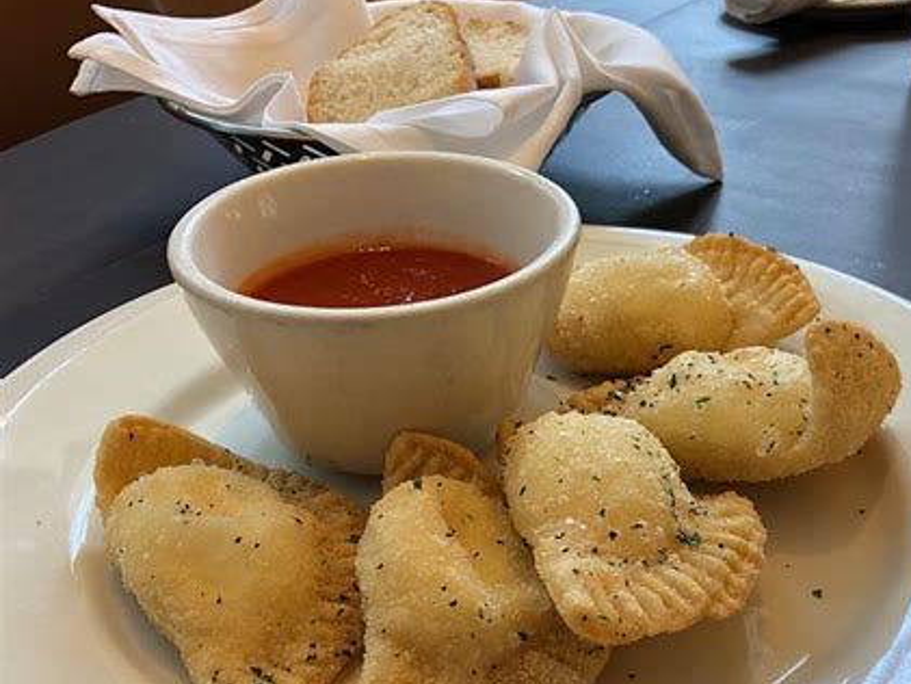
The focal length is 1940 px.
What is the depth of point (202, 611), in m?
0.437
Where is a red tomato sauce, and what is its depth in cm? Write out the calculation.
Location: (373, 278)
Endpoints: (239, 288), (511, 269)
Span in the image = √((511 - 239)² + (288 - 269)²) = 273 px
Real span ≈ 7.3 cm
Depth = focal length · real span / span in the image = 1940 · 7.3 / 273 = 51.9 cm
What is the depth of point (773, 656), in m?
0.439
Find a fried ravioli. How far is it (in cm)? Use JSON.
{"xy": [457, 637], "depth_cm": 42.5}
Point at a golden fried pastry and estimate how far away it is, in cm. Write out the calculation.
Location: (760, 403)
Endpoints: (574, 408), (899, 386)
Span in the image = √((899 - 574)² + (408 - 386)²) = 326 px
Real span ≈ 8.0 cm
Depth = focal length · real span / span in the image = 1940 · 8.0 / 326 = 47.6 cm
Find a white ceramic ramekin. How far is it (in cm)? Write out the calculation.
Location: (379, 347)
Endpoints: (193, 312), (565, 282)
Span in the image = √((565 - 193)² + (312 - 282)²) = 373 px
Real span ≈ 9.4 cm
Depth = focal length · real span / span in the image = 1940 · 9.4 / 373 = 48.9 cm
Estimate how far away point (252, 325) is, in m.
0.469
